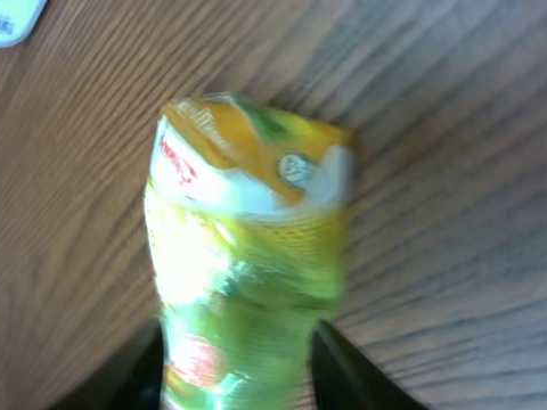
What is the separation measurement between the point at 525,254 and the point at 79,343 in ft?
0.843

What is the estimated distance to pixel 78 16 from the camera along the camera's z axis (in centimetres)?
17.4

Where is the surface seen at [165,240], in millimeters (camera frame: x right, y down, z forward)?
(-35, 12, 116)

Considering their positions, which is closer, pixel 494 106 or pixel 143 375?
pixel 143 375

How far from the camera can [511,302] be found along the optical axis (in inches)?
5.33

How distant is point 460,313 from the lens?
14.3 centimetres

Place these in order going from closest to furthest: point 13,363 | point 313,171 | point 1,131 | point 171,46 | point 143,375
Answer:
point 143,375 → point 313,171 → point 171,46 → point 1,131 → point 13,363

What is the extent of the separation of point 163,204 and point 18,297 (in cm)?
22.4

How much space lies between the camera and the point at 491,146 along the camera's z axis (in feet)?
0.412

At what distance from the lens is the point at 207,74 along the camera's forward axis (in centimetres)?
15.6

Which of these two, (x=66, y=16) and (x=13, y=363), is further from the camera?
(x=13, y=363)

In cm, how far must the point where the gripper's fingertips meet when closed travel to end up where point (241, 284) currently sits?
2.0

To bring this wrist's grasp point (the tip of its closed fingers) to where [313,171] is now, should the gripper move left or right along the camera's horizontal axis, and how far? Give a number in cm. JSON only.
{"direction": "right", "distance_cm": 2.2}

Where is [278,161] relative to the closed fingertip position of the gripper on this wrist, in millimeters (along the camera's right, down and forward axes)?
(11, -47, 17)

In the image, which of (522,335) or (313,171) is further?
(522,335)

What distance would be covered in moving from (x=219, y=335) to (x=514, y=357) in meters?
0.106

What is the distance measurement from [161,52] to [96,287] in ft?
0.480

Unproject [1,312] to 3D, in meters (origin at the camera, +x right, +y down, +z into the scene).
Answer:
(-0.218, 0.087, 0.274)

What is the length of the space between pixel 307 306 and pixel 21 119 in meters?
0.203

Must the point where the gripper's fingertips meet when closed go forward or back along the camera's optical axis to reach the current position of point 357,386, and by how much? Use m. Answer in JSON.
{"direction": "back", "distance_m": 0.031}

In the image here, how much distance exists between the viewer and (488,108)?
0.123m

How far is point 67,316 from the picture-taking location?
23.9 cm

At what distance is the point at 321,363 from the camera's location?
84 mm

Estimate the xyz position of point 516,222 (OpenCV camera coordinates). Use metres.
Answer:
(0.079, 0.006, 0.129)

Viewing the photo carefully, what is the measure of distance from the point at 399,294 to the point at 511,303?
36 millimetres

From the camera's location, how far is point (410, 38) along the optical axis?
126 mm

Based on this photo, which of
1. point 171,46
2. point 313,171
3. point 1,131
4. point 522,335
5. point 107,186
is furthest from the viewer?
point 1,131
